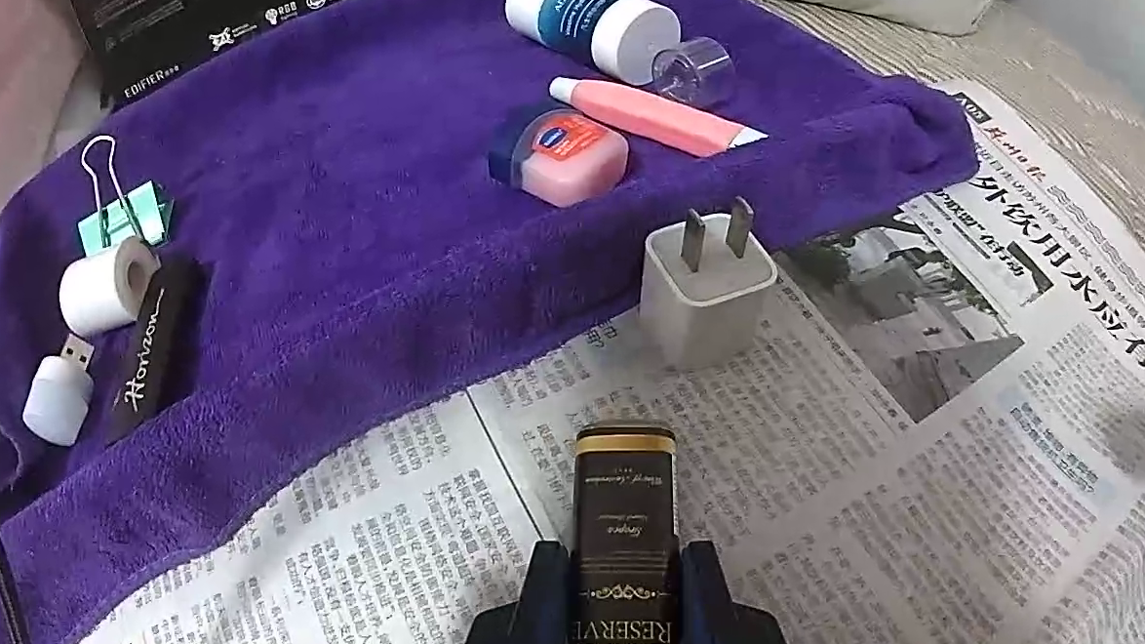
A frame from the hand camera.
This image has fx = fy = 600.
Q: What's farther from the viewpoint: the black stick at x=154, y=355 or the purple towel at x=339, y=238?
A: the purple towel
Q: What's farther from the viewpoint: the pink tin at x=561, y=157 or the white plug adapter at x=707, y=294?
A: the pink tin
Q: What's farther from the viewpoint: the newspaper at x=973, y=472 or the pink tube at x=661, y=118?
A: the pink tube
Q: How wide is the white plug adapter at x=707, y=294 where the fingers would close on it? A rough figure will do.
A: 0.04 m
